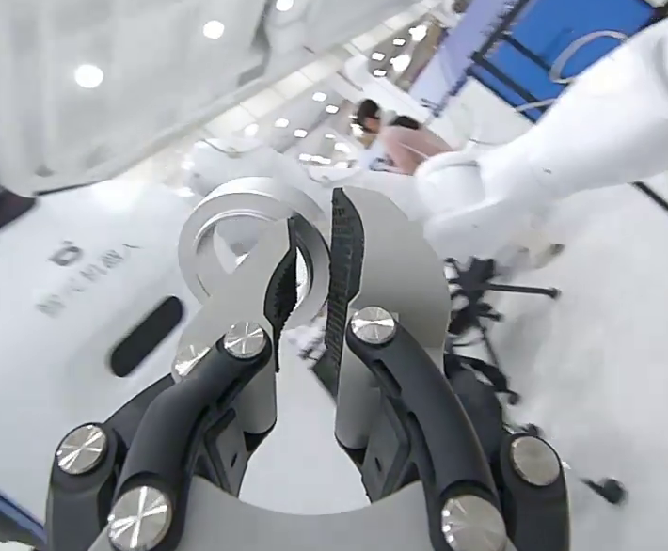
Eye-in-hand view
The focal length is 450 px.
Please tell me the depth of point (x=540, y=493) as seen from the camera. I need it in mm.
72 mm

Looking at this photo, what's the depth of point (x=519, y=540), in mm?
67 mm

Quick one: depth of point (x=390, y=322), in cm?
8.8 cm

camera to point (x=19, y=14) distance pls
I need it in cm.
252.0 cm

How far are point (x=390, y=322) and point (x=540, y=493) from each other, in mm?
35 mm

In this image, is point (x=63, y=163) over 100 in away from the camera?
yes

